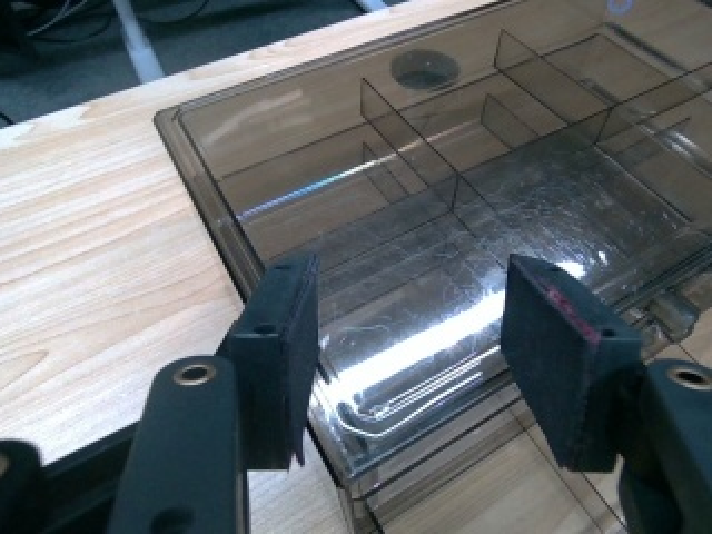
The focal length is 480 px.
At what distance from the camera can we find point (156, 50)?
146.4cm

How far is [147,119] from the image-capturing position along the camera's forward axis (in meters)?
0.31

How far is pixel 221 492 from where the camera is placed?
4.9 cm

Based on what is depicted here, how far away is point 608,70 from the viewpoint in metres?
0.25

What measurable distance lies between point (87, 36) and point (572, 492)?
1.79 meters

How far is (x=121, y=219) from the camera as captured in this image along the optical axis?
265mm

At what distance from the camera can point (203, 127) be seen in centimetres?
17.0

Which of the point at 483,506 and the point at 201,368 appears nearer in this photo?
the point at 201,368

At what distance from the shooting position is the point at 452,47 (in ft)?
0.67

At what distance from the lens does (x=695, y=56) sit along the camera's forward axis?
0.700 ft

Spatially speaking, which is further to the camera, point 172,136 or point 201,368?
point 172,136

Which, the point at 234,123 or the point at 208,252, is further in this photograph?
the point at 208,252

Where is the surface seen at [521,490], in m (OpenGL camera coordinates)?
(0.065, -0.088, -0.187)

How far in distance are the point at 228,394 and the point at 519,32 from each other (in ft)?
0.71

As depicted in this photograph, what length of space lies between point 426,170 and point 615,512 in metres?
0.15

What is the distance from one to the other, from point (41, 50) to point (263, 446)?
1.80 m

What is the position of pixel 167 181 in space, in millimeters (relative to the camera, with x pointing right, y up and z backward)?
(-109, 50, -282)

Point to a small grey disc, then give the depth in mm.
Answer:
(426,70), 206 mm
